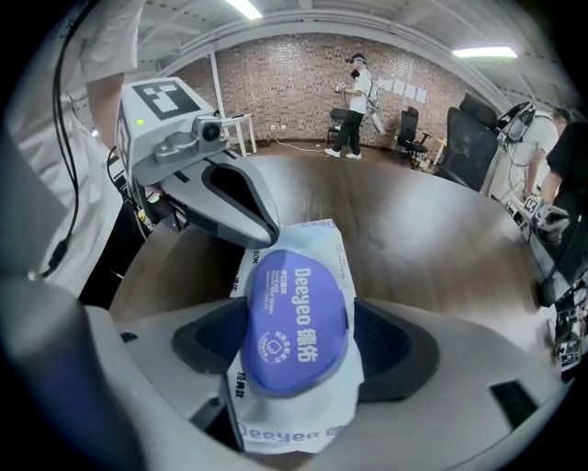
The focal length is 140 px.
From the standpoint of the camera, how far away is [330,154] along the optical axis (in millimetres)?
2444

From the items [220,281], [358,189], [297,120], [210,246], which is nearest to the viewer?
[220,281]

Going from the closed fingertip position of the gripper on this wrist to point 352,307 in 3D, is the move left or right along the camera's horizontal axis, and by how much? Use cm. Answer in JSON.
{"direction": "right", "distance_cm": 4.8}

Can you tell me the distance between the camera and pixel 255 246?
4.34 inches

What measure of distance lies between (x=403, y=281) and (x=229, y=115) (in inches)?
160.83

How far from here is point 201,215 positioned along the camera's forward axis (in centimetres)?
9.0

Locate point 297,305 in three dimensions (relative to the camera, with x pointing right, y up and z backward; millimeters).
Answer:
(1, -50, -86)

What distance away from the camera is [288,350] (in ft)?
0.221

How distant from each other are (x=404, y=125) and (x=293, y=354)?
360.4cm

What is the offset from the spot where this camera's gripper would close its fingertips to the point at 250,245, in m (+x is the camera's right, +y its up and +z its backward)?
(-0.030, 0.042, -0.003)

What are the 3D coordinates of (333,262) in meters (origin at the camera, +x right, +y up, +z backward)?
(0.030, -0.025, -0.106)

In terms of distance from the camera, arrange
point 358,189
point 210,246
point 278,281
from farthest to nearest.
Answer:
point 358,189, point 210,246, point 278,281

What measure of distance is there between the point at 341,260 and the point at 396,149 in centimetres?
388.0

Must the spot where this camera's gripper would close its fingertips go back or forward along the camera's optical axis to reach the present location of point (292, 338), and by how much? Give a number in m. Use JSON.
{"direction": "back", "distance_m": 0.034}

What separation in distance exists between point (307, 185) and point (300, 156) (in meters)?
0.146

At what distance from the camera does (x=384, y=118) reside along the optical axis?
2.204 metres

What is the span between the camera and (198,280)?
143mm

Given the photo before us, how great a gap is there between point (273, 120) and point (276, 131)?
0.241 m

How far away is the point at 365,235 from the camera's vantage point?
177 millimetres

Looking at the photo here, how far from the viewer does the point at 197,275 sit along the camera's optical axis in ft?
0.481

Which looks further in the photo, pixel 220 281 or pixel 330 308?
pixel 220 281

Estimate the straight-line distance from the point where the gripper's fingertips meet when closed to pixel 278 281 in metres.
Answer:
0.019

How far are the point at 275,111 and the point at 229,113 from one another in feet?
3.728

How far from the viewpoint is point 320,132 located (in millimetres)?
2754

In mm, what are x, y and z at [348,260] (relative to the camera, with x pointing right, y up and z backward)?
(62, -35, -154)

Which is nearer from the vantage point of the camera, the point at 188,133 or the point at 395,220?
the point at 188,133

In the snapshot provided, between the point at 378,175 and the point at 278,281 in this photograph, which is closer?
the point at 278,281
